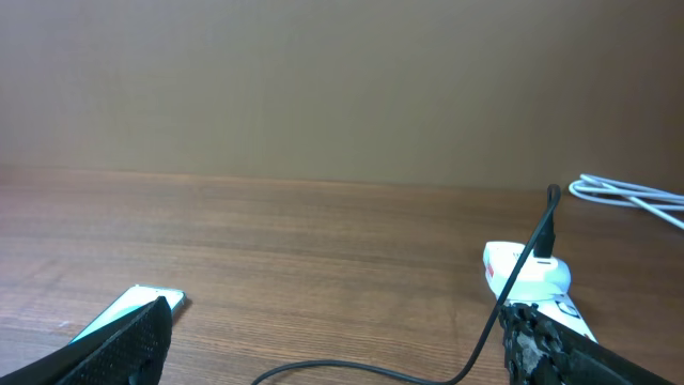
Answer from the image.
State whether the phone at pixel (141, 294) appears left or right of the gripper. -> left
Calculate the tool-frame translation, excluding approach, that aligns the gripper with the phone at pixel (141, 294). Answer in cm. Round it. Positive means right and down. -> (-21, 18)
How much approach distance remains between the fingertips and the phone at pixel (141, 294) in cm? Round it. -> 21
